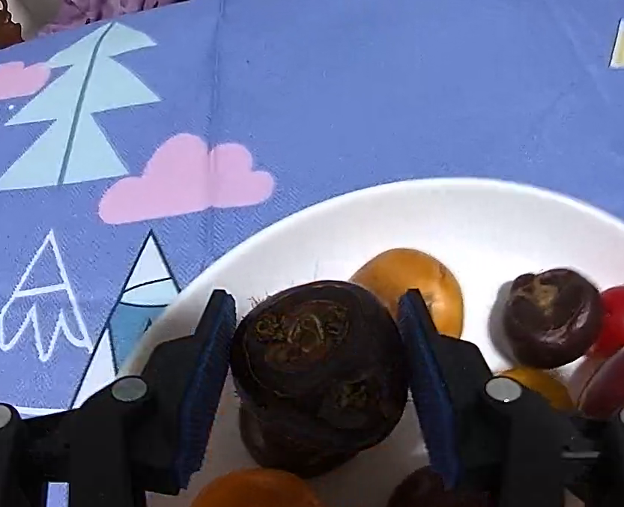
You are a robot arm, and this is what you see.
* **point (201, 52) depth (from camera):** 25.4 cm
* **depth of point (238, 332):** 11.6 cm
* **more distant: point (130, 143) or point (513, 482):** point (130, 143)
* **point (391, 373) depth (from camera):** 10.4 cm
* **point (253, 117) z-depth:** 23.1 cm
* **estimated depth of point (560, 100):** 24.4 cm
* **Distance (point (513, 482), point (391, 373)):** 4.7 cm
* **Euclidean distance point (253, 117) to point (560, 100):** 18.7 cm
